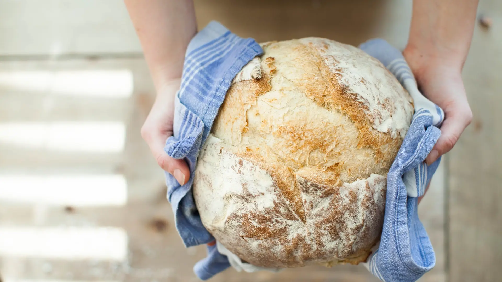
What distance separates the round bread loaf from the camera? Report lengths in inches.
Answer:
18.3 inches.
Need depth of point (456, 105) from the camera. Report lengths in inches.
Answer:
21.5 inches.
distance camera point (261, 64)
Report lengths in inches.
Answer:
19.6 inches.
Point (379, 129) is how far from the camera? Report lengths in inches.
Answer:
18.7 inches.
Find the depth of point (194, 102). Report lengths in inches.
Answer:
19.6 inches.
